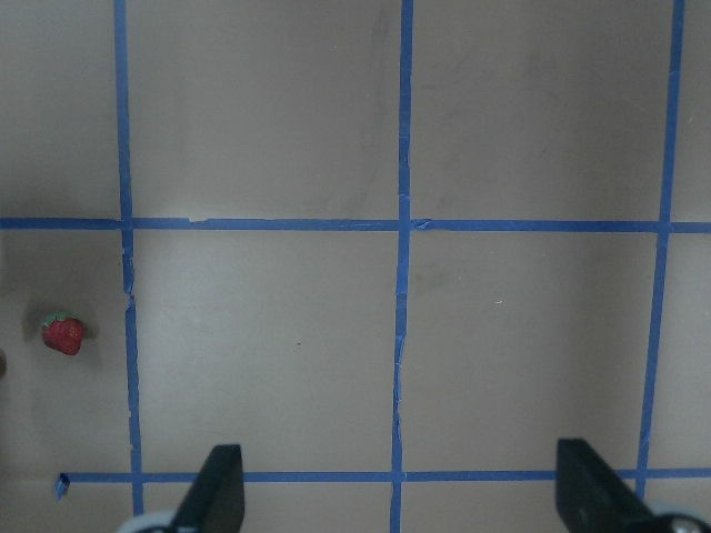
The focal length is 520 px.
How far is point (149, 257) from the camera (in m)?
0.453
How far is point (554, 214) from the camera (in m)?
0.459
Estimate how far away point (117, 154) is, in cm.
44.1
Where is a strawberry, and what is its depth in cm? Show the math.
Position in the image: (62, 330)
Edge pixels: (44, 324), (81, 339)
Size in pixels = sqrt((81 - 44)**2 + (339 - 324)**2) = 40 px
Physical size ~ 3.2 cm
Depth = focal length * physical size / size in pixels = 520 * 3.2 / 40 = 41.6 cm
